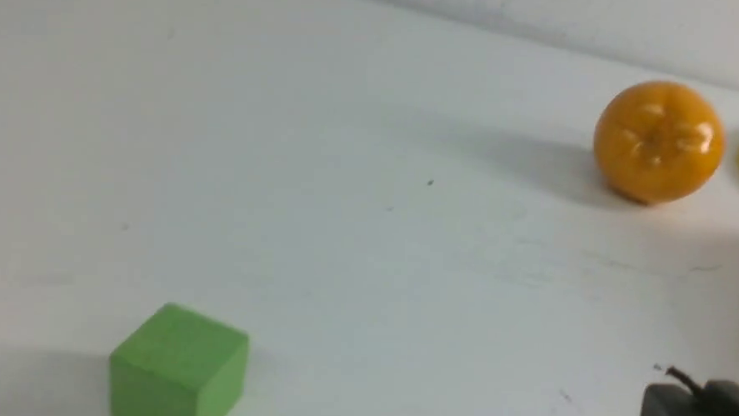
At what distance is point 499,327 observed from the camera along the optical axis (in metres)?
0.365

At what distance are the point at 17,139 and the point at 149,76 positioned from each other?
11.8 cm

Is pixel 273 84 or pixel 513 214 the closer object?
pixel 513 214

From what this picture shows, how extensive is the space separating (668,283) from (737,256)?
0.079m

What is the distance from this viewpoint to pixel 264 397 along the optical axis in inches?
11.65

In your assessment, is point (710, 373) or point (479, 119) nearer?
point (710, 373)

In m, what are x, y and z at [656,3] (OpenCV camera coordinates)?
(0.273, -0.194, 0.721)

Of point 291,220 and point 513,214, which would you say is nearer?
point 291,220

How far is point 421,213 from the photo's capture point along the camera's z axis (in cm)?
44.1

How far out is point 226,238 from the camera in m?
0.381

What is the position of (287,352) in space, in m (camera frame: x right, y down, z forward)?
(-0.035, 0.062, 0.321)

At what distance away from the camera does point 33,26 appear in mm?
542

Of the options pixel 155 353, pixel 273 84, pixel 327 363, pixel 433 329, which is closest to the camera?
pixel 155 353

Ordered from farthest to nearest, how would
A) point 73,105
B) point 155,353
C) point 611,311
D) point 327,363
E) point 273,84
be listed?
point 273,84, point 73,105, point 611,311, point 327,363, point 155,353

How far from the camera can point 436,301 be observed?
0.372 m

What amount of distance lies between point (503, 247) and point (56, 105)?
27.6 cm

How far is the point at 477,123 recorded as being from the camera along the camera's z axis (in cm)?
56.9

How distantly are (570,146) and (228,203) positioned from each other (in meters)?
0.283

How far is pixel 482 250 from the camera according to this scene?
1.384 feet

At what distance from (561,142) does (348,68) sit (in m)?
0.177

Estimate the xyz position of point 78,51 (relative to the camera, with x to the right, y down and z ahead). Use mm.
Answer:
(-195, -105, 524)

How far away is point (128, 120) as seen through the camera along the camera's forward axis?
46.3cm

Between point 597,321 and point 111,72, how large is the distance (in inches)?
13.65
